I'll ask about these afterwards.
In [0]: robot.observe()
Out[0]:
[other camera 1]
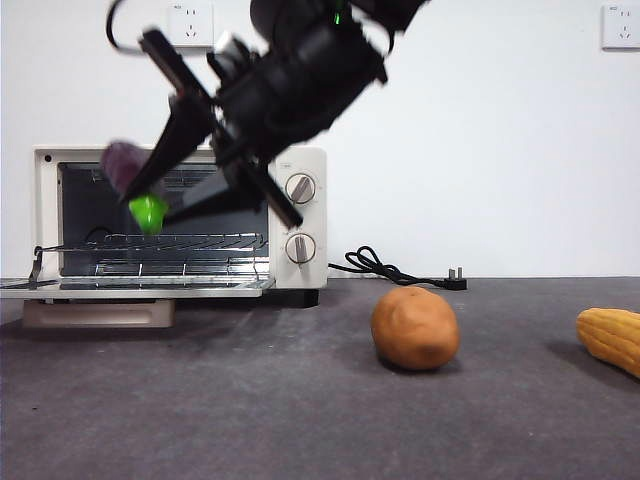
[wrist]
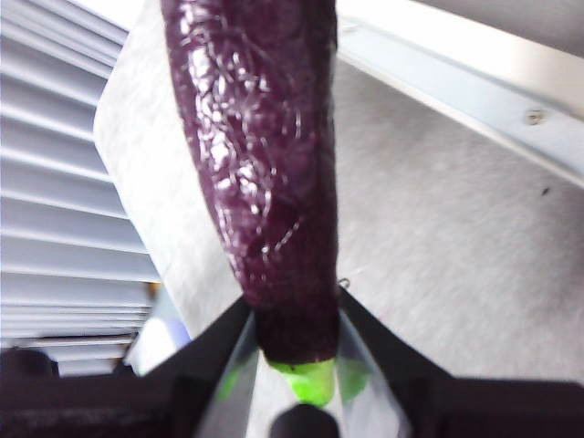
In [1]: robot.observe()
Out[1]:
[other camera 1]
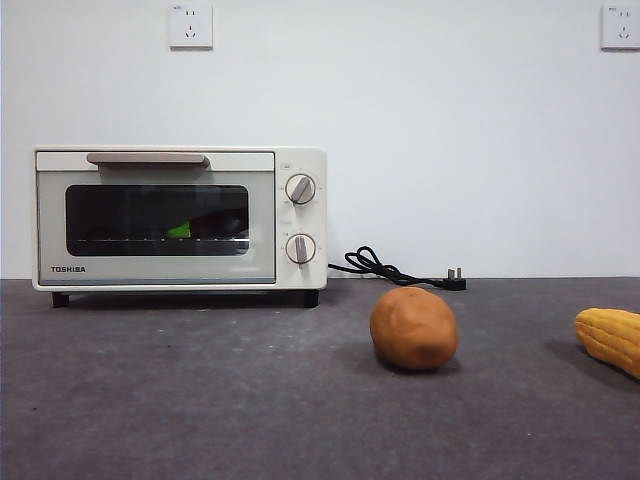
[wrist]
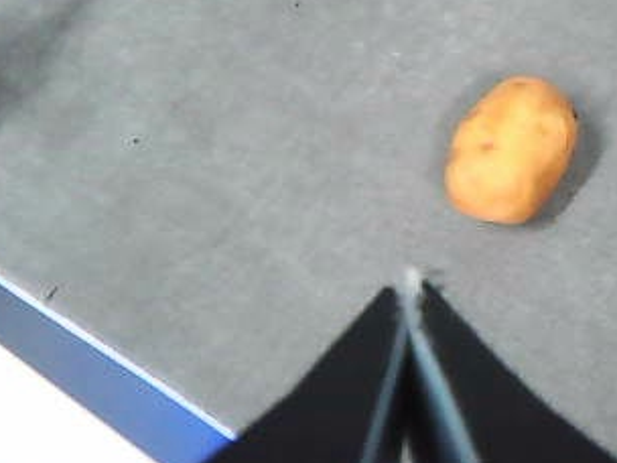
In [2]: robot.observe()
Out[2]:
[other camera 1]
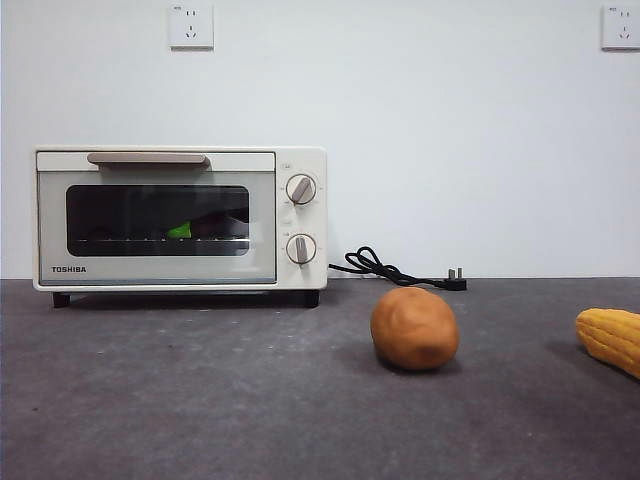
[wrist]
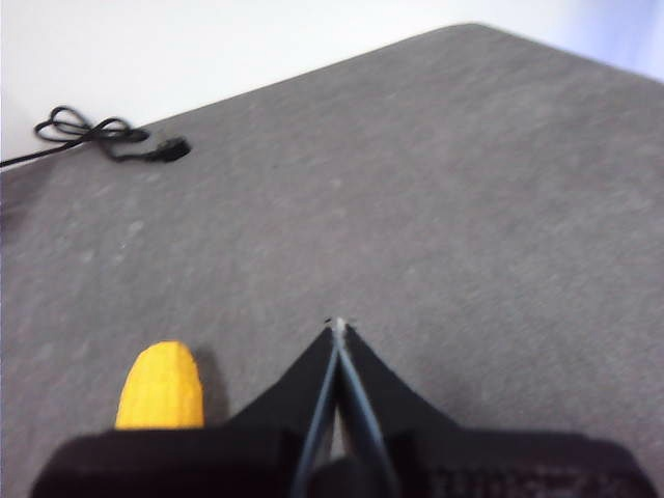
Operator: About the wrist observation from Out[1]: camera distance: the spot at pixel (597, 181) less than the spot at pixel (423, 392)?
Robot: Nope
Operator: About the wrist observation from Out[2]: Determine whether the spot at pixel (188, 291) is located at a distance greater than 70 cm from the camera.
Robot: Nope
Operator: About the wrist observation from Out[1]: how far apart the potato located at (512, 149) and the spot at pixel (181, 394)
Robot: 22 cm
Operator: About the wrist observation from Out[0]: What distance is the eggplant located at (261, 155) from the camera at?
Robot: 9 cm
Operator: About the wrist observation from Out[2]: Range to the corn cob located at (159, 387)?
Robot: 24 cm
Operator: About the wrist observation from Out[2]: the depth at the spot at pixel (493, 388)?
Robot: 24 cm
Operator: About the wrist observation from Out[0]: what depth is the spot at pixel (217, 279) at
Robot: 35 cm
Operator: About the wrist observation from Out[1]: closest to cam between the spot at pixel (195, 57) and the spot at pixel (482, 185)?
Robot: The spot at pixel (482, 185)
